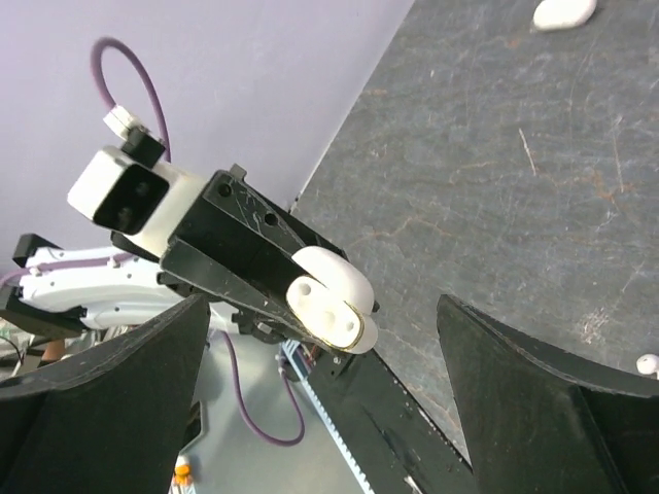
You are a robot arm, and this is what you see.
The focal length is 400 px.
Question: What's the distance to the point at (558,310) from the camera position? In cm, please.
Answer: 39.0 cm

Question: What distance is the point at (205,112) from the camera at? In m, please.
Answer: 0.711 m

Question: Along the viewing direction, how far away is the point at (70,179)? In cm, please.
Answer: 66.2 cm

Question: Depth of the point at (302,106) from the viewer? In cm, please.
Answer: 78.8 cm

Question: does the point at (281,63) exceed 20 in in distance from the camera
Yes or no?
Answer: Yes

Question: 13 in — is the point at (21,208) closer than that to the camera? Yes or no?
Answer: No

